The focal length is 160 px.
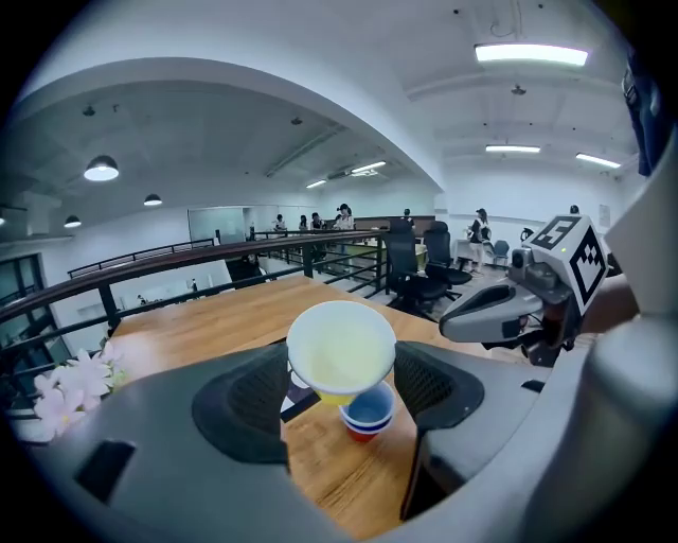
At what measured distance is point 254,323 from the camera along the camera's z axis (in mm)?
481

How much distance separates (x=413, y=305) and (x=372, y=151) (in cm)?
453.5

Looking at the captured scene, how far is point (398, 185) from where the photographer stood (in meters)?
5.05

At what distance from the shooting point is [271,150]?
368.7cm

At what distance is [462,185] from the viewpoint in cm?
365.3

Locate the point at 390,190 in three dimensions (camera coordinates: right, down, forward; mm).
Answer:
(1816, -2773, 5233)

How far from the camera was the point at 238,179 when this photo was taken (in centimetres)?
445.1

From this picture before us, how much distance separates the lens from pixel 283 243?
3.320ft

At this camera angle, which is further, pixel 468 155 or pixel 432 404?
pixel 468 155

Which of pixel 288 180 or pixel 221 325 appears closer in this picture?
pixel 221 325

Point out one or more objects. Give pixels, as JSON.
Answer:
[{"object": "blue cup", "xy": [369, 413]}, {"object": "yellow cup", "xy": [342, 351]}]

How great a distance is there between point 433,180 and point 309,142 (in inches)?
127.54

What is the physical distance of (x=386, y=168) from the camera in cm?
498.0

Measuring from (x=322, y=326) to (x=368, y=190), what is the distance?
634.1cm

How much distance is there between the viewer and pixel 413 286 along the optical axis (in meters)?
1.59

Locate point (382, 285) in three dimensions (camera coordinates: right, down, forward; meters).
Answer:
(0.667, 0.268, 2.387)

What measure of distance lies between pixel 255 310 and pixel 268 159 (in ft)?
17.94

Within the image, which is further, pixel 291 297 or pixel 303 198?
pixel 303 198
